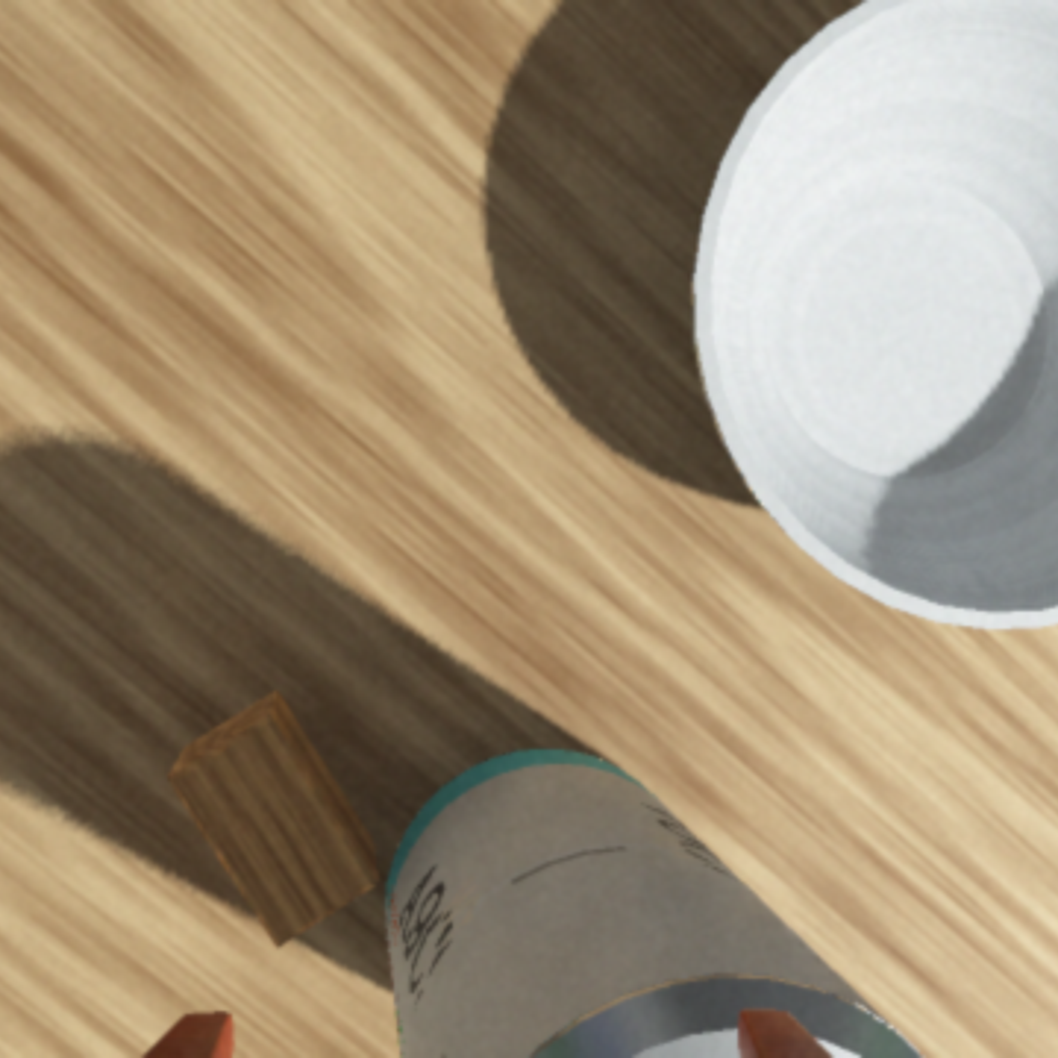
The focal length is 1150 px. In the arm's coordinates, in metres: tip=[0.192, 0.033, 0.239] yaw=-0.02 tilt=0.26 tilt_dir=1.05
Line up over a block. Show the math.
Block: pixel (274, 818)
Where the gripper would land: (395, 702)
Error right in the picture ≈ -0.024 m
Error up in the picture ≈ -0.015 m
Picture right, in the arm's axes = (cos(yaw), sin(yaw)) = (cos(-0.02), sin(-0.02)) = (1.000, -0.020)
Picture up, in the arm's axes = (-sin(yaw), cos(yaw)) = (0.020, 1.000)
Move = error right * picture right + error up * picture up = -0.024 * (1.000, -0.020) + (-0.015) * (0.020, 1.000) = (-0.024, -0.015) m
Goal = tip + move = (0.192, 0.033) + (-0.024, -0.015) = (0.168, 0.018) m
Length of the move = sqrt((-0.024)^2 + (-0.015)^2) = 0.028 m
Lined up already (within 0.02 m)? 0.028 >= 0.02, so no
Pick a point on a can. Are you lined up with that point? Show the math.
Can: pixel (592, 927)
Where the gripper would land: (395, 702)
Error right in the picture ≈ 0.020 m
Error up in the picture ≈ -0.012 m
Picture right, in the arm's axes = (cos(yaw), sin(yaw)) = (cos(-0.02), sin(-0.02)) = (1.000, -0.020)
Picture up, in the arm's axes = (-sin(yaw), cos(yaw)) = (0.020, 1.000)
Move = error right * picture right + error up * picture up = 0.020 * (1.000, -0.020) + (-0.012) * (0.020, 1.000) = (0.020, -0.012) m
Goal = tip + move = (0.192, 0.033) + (0.020, -0.012) = (0.212, 0.021) m
Length of the move = sqrt(0.020^2 + (-0.012)^2) = 0.023 m
Lined up (within 0.02 m)? 0.023 >= 0.02, so no
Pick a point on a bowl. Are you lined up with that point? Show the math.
Bowl: pixel (1003, 304)
Where the gripper would land: (395, 702)
Error right in the picture ≈ 0.133 m
Error up in the picture ≈ 0.085 m
Picture right, in the arm's axes = (cos(yaw), sin(yaw)) = (cos(-0.02), sin(-0.02)) = (1.000, -0.020)
Picture up, in the arm's axes = (-sin(yaw), cos(yaw)) = (0.020, 1.000)
Move = error right * picture right + error up * picture up = 0.133 * (1.000, -0.020) + 0.085 * (0.020, 1.000) = (0.135, 0.082) m
Goal = tip + move = (0.192, 0.033) + (0.135, 0.082) = (0.327, 0.115) m
Length of the move = sqrt(0.135^2 + 0.082^2) = 0.158 m
Lined up (within 0.02 m)? 0.158 >= 0.02, so no
